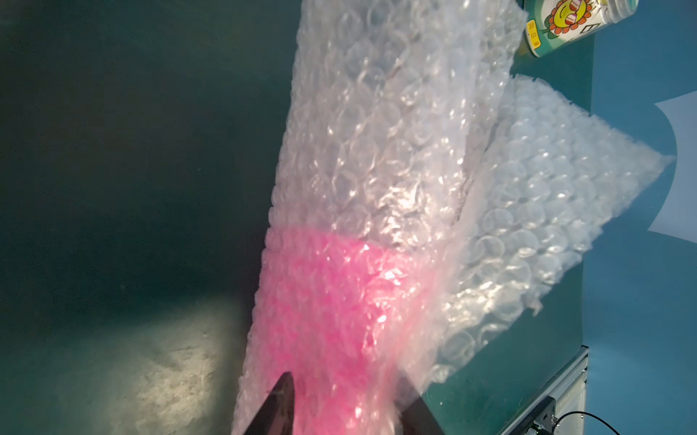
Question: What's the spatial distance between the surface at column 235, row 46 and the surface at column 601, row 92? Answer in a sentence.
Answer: Measured in 3D, the distance from the surface at column 235, row 46 to the surface at column 601, row 92 is 612 millimetres.

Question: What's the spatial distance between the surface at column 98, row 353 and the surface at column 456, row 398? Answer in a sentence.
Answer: Measured in 3D, the distance from the surface at column 98, row 353 to the surface at column 456, row 398 is 310 millimetres.

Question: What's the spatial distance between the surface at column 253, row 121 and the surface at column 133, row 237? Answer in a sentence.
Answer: Measured in 3D, the distance from the surface at column 253, row 121 to the surface at column 133, row 237 is 83 millimetres.

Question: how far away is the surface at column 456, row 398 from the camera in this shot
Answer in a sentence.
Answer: By my estimate, the surface at column 456, row 398 is 268 millimetres from the camera.

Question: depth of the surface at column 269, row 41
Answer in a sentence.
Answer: In camera coordinates, the surface at column 269, row 41 has a depth of 146 millimetres.

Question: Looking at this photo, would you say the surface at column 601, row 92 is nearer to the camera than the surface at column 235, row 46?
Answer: No.

